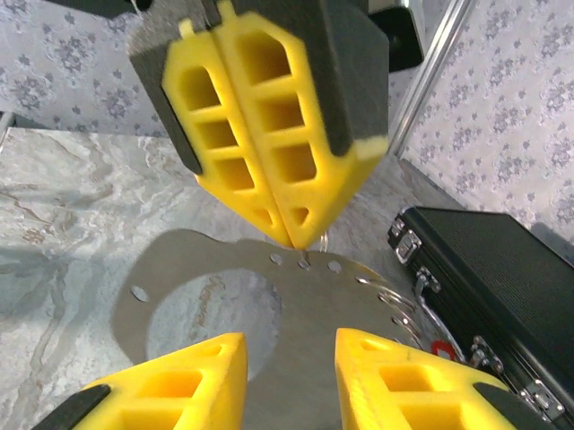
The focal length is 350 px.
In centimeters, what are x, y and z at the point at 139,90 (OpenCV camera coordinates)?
(-23.4, -19.7, 54.6)

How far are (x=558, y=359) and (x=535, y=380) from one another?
0.028 metres

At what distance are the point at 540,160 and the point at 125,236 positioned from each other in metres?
0.621

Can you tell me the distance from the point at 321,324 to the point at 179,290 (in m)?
0.141

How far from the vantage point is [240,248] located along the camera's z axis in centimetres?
40.3

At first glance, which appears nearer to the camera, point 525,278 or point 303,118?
point 303,118

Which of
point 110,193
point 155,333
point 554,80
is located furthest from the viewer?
point 554,80

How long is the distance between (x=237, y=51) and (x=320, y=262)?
0.363m

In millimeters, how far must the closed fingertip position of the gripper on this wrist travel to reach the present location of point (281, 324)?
247

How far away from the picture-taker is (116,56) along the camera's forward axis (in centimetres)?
50.9

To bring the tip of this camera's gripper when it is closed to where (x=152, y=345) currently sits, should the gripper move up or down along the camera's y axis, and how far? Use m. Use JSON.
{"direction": "down", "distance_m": 0.069}

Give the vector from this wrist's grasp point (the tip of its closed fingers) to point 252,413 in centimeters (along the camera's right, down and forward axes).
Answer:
(-2.8, 11.1, 16.4)

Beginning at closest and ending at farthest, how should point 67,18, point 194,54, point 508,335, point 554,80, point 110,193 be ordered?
point 194,54 < point 508,335 < point 110,193 < point 67,18 < point 554,80

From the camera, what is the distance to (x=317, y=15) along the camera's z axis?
62mm

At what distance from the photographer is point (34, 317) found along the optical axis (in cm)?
27.2

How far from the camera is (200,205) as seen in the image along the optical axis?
1.474 feet

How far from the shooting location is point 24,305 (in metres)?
0.278

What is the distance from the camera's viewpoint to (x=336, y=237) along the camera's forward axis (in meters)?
0.470

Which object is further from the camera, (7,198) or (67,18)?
(67,18)

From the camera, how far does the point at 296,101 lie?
77 millimetres

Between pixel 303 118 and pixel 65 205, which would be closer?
pixel 303 118

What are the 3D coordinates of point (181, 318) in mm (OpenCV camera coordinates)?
(-94, 91, 308)

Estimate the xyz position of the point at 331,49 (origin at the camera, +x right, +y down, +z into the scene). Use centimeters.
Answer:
(0.8, -3.1, 6.5)

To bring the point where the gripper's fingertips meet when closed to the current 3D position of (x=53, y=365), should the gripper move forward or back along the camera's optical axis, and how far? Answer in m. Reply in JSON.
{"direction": "forward", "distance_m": 0.155}

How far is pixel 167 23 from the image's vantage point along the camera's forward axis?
0.075 metres

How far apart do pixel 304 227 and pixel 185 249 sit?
309 millimetres

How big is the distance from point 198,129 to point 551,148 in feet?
2.105
